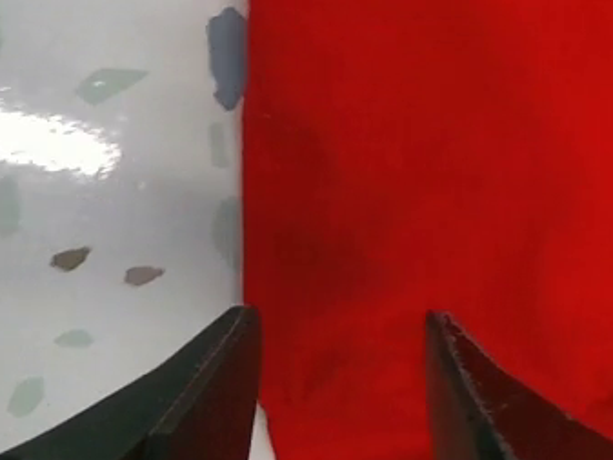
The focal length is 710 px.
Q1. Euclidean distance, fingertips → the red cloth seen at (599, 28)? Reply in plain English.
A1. Straight-line range from the fingertips to the red cloth: 92 mm.

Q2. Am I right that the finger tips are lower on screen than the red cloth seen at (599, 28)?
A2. Yes.

